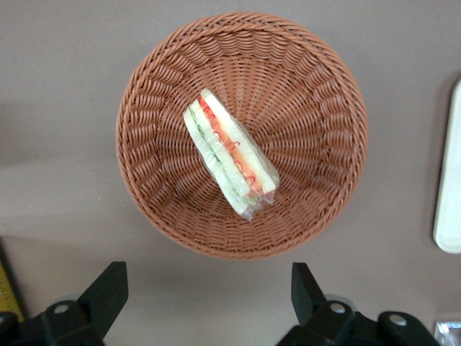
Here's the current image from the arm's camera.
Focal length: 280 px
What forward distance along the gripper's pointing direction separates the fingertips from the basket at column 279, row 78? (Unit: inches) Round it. 8 inches.
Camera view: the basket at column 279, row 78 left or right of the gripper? Right.
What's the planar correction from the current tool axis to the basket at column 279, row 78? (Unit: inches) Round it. 3 inches to the right / 6 inches up.
